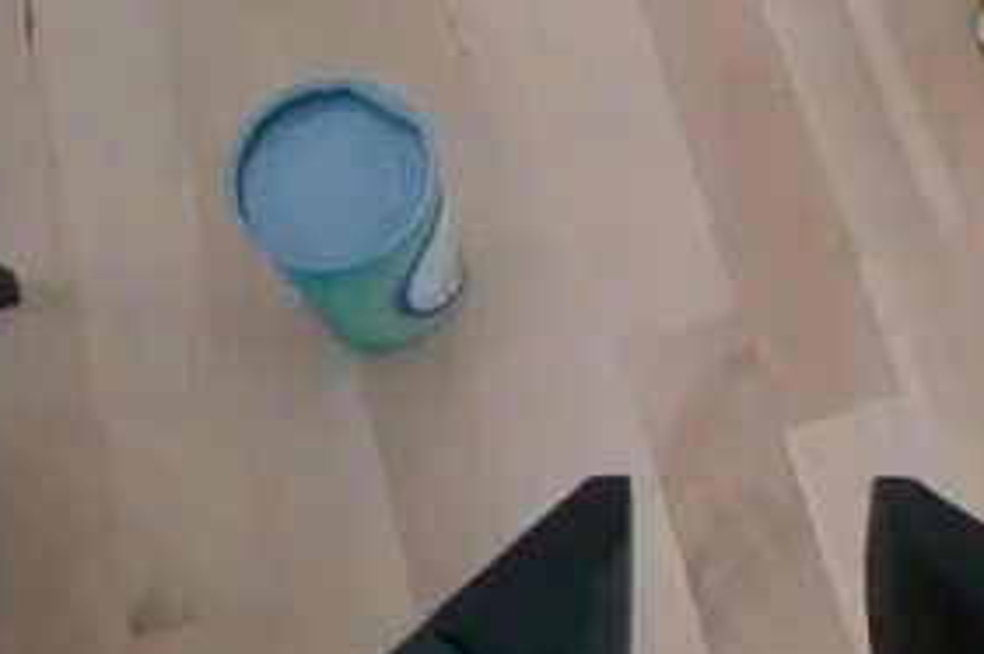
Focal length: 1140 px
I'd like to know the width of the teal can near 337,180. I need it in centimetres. 5.9 cm
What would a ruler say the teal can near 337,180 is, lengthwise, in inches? 3.8 in
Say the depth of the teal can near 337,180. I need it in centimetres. 35.2 cm
